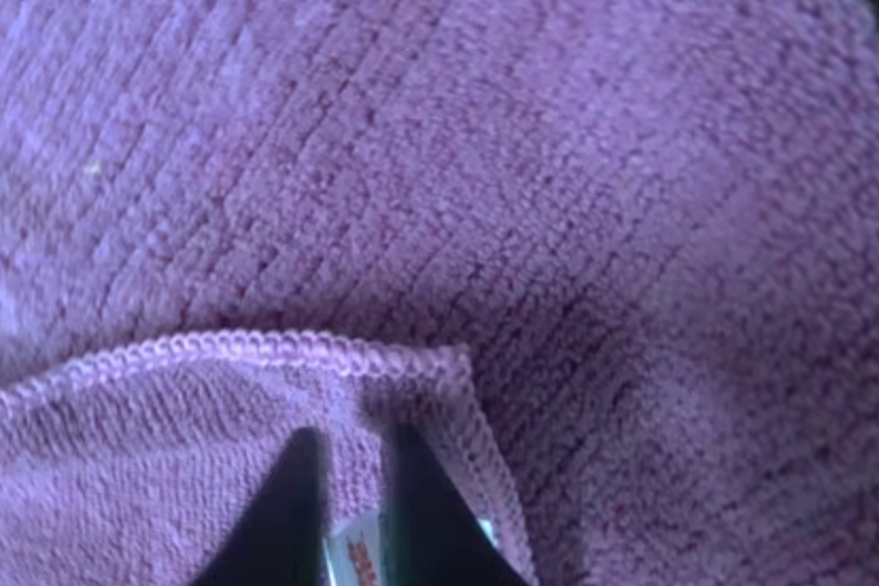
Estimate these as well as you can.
Q: Ignoring left-right and up-down, how far ahead of the fingers along the approach axis is the fleecy cloth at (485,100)? (in millimeters)
A: 43 mm
Q: How big is the sideways gap from the hand to the fleecy cloth, and which way? (in millimeters)
A: 23 mm right
